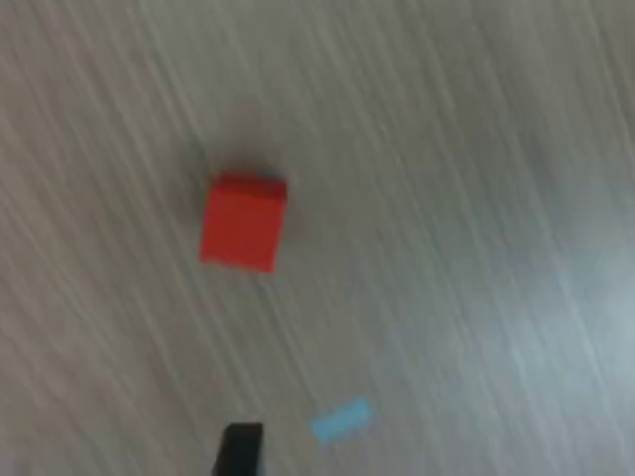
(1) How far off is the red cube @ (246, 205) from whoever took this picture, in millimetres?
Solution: 247 mm
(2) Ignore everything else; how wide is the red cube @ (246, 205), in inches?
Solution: 1.0 in
